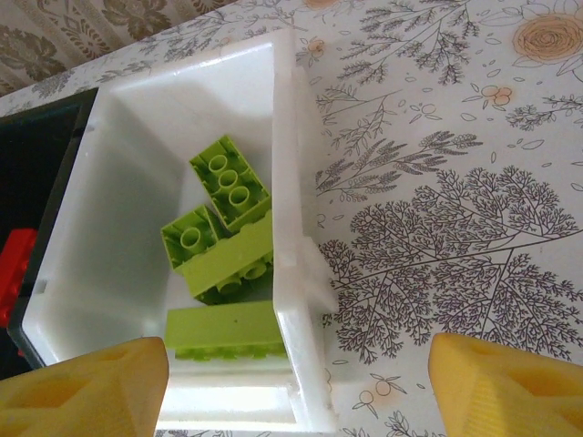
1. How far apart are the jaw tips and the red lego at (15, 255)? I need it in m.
0.227 meters
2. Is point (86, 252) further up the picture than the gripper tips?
yes
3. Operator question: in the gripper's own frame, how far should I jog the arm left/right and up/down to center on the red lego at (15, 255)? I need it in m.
left 0.181 meters, down 0.047 meters
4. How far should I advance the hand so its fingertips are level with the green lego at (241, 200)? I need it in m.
0.130 meters
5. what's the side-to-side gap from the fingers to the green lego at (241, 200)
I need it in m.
left 0.032 meters
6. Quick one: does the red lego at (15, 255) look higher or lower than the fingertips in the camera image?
higher
